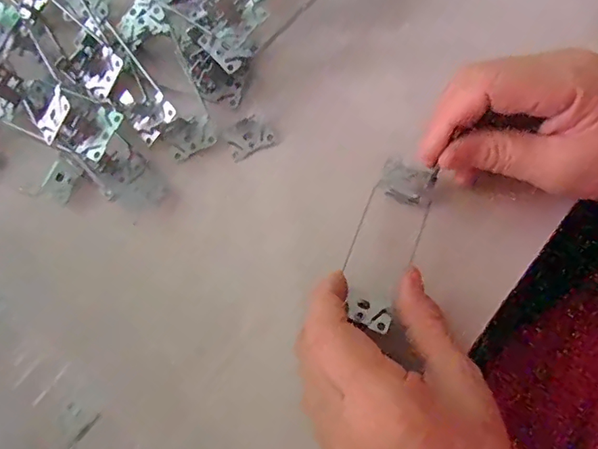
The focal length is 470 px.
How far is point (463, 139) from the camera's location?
10.17 inches

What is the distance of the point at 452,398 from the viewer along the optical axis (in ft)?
0.748

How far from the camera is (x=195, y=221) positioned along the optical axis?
305 millimetres

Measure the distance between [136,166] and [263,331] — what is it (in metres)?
0.138

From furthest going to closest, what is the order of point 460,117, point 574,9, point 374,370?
point 574,9 → point 460,117 → point 374,370

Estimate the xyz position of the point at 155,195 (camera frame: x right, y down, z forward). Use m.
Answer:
(-0.094, -0.019, 0.309)

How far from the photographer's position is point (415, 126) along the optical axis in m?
0.312

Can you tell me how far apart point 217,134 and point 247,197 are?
4.7 centimetres

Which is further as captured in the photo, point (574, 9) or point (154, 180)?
point (574, 9)

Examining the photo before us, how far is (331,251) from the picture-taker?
29.0 cm

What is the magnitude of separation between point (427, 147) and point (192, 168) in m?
0.151

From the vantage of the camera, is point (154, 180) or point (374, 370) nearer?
point (374, 370)

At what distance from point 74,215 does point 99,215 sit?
15 millimetres

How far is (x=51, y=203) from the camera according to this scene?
0.301m

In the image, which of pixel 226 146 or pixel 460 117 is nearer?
pixel 460 117

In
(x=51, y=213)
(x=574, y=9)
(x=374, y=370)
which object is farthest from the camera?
(x=574, y=9)

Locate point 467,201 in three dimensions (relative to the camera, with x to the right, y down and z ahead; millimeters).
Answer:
(104, -14, 293)

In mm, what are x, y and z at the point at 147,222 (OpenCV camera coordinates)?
(-97, -1, 303)

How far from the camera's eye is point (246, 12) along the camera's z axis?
296 millimetres

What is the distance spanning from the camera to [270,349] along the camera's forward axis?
0.928 ft

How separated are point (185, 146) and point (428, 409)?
0.216 meters

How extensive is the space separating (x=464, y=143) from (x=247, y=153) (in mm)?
136

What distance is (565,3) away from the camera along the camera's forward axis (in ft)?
1.134
